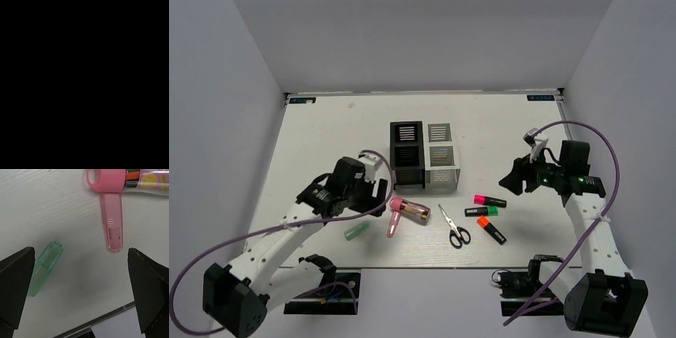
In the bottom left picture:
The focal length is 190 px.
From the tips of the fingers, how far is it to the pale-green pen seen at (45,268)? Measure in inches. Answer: Approximately 4.7 inches
